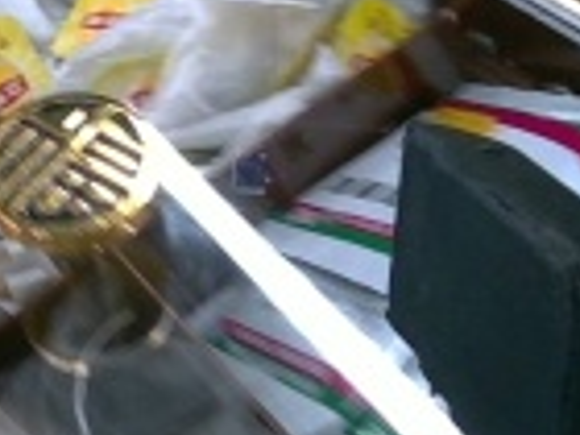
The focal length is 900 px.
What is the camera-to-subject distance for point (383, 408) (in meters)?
0.17

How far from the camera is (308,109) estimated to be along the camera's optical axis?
208 millimetres

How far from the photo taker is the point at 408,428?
171mm

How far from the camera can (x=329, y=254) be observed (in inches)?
7.99

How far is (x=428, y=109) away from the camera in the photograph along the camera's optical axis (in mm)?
242

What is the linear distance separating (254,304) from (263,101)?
0.168 feet

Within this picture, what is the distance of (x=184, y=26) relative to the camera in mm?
219

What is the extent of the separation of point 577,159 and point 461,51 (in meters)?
0.05

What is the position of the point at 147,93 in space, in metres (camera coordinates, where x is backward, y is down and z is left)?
(-0.215, -0.030, 0.035)

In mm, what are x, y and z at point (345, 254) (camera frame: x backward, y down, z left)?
(-201, 8, -11)

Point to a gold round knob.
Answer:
(68, 176)

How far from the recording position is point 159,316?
0.571 feet

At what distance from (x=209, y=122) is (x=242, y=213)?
0.88 inches

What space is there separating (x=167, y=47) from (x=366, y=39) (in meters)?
0.06

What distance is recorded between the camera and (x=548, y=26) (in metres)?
0.23
